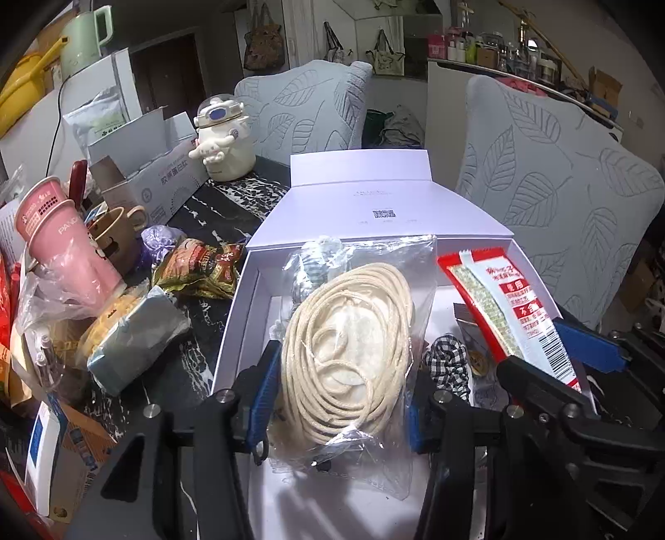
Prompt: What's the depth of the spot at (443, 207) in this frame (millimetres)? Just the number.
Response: 234

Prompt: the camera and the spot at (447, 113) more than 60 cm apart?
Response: yes

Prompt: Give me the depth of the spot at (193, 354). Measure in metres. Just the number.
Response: 0.191

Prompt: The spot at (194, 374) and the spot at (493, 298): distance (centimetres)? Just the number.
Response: 22.0

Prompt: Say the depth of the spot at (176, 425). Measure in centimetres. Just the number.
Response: 6.1

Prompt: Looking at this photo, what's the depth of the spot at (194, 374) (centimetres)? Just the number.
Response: 17.8

